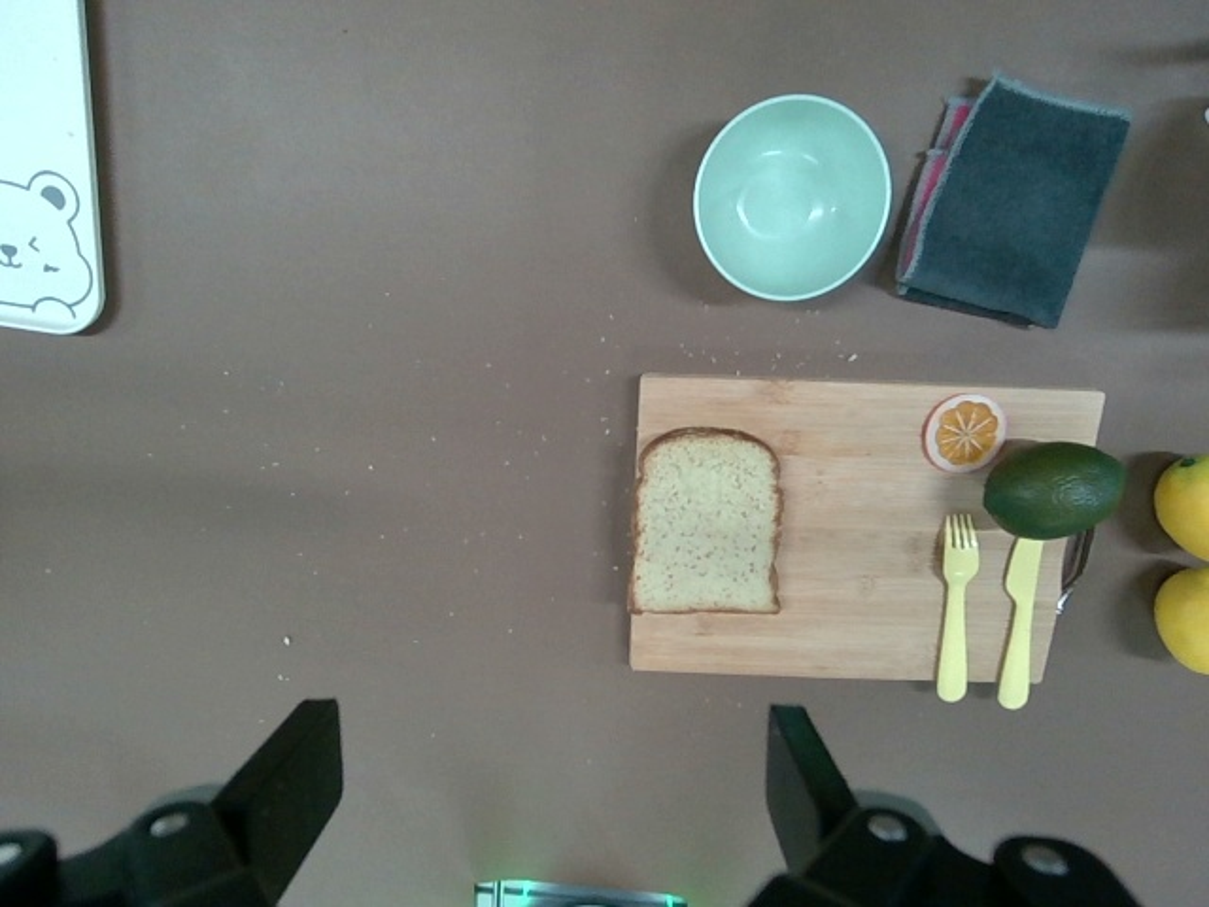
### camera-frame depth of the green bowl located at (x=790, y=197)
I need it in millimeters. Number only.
480

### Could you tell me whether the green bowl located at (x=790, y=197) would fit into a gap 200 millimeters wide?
yes

